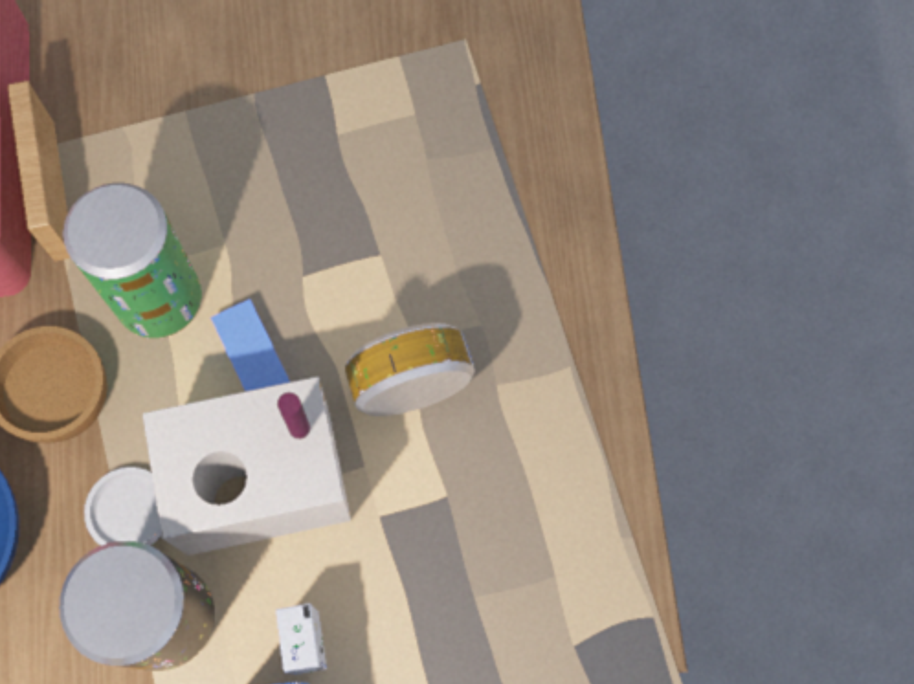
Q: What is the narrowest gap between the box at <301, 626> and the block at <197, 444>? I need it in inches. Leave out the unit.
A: 2
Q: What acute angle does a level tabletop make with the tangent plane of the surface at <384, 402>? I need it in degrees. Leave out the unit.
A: 90
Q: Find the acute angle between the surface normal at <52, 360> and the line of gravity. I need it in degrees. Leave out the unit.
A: 0
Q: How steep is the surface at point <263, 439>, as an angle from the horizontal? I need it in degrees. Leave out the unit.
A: 0
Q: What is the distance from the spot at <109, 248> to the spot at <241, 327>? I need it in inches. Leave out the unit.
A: 5
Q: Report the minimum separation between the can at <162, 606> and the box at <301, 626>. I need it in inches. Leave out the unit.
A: 2
